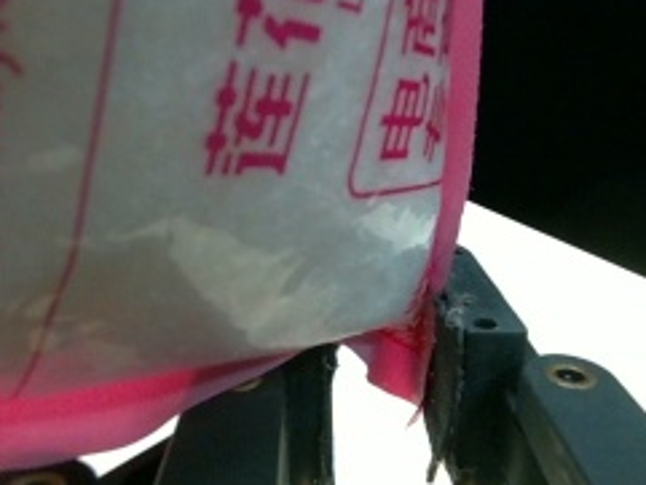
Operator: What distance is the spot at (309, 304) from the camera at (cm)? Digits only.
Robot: 7.0
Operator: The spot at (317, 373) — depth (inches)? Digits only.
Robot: 3.1
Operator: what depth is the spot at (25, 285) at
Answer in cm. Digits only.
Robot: 4.7
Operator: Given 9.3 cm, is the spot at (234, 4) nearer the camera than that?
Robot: Yes.
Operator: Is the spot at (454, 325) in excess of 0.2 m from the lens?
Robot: No.
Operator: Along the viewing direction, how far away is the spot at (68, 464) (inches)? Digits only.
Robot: 2.4
